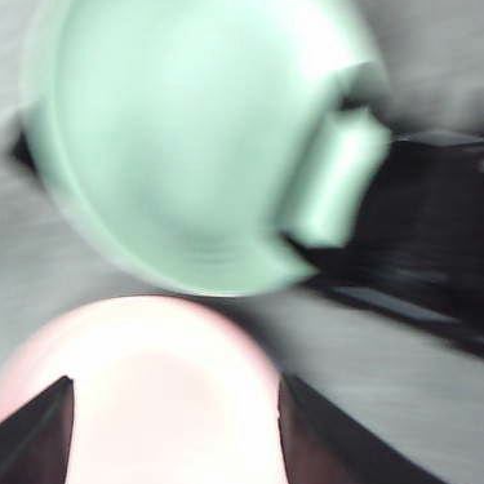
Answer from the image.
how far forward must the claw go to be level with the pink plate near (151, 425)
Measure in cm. 19.3 centimeters
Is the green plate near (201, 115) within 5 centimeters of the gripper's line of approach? yes
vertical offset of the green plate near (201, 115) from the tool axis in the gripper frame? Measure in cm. up by 2.6 centimeters
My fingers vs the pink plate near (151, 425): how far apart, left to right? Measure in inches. left by 0.5 inches
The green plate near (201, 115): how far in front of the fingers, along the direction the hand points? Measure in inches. 9.2 inches
